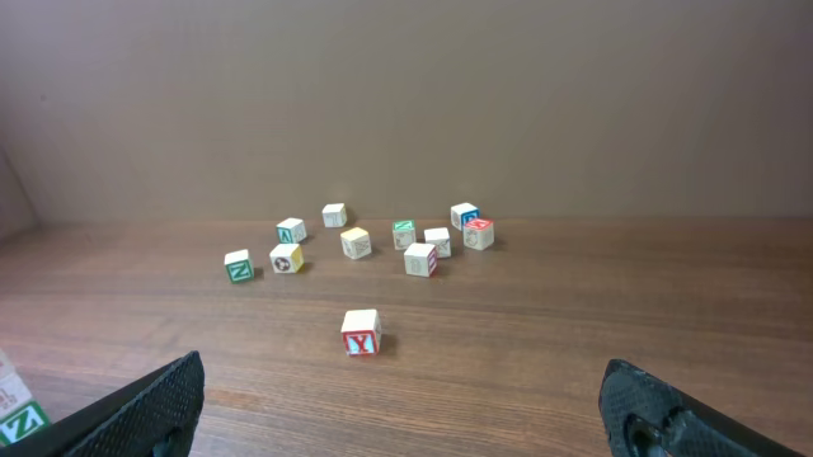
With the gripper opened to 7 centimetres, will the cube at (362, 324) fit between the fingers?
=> yes
